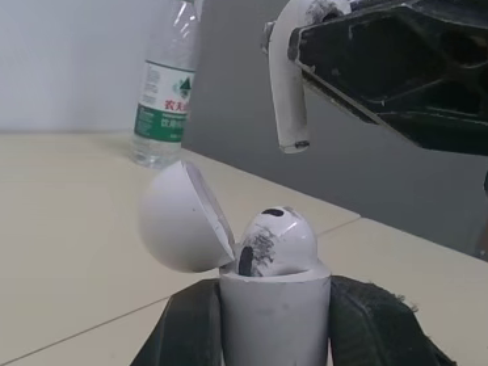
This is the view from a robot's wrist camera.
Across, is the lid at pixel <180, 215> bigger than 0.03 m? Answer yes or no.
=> no
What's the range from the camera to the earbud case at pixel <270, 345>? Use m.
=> about 0.087 m
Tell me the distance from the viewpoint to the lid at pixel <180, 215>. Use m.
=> about 0.088 m
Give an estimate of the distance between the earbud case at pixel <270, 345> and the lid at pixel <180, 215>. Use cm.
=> about 2.7 cm
